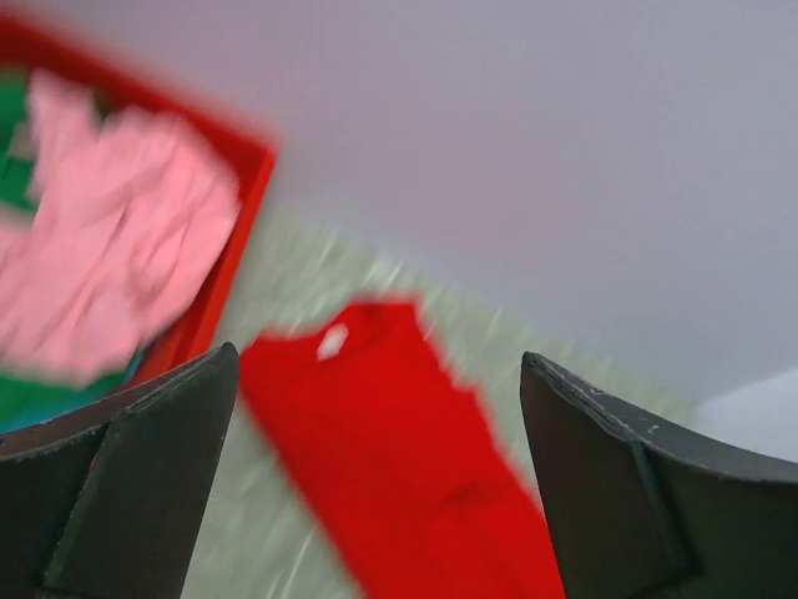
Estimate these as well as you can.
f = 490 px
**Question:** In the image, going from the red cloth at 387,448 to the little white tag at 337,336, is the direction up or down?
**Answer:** Up

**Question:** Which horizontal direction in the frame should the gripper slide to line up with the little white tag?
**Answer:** Left

